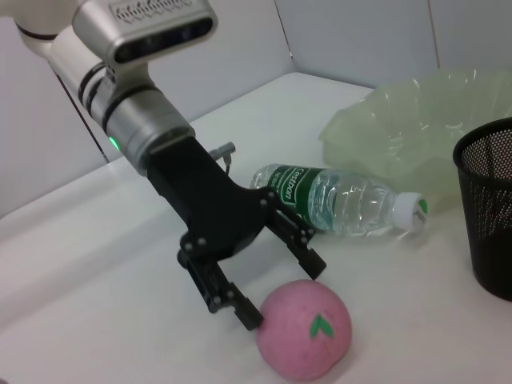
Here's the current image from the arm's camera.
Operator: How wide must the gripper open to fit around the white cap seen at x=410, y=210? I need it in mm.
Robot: 29
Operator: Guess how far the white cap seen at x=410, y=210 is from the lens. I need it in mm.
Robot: 402
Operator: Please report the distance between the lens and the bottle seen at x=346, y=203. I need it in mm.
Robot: 439
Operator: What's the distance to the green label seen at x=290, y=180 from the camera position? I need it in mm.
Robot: 474
